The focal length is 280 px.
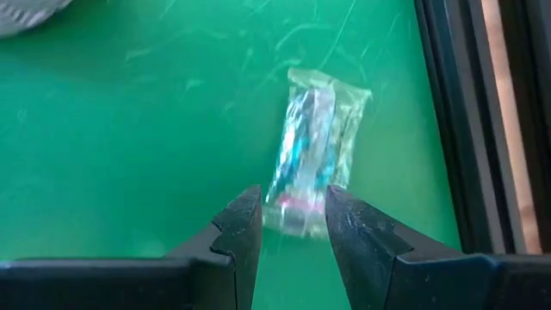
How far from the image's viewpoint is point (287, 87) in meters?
0.130

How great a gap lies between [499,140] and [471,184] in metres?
0.025

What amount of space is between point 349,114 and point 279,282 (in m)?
0.086

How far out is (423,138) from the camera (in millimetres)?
144

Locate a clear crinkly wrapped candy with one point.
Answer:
(314, 147)

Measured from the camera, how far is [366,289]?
2.84 inches

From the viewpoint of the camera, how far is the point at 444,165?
147mm

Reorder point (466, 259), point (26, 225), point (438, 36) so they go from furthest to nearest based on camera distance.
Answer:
point (438, 36)
point (26, 225)
point (466, 259)

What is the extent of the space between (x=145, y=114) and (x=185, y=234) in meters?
0.055

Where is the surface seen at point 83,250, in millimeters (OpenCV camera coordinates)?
(-79, 41, 116)

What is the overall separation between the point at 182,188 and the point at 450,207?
0.453 feet

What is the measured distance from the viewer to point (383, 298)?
0.063m

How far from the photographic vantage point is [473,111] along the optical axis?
0.437 feet

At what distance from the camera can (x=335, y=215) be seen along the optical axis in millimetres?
92

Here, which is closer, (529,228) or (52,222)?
(52,222)

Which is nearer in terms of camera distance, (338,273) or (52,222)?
(52,222)

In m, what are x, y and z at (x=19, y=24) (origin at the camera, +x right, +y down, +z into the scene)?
(-0.088, -0.045, 0.097)

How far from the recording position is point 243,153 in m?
0.127
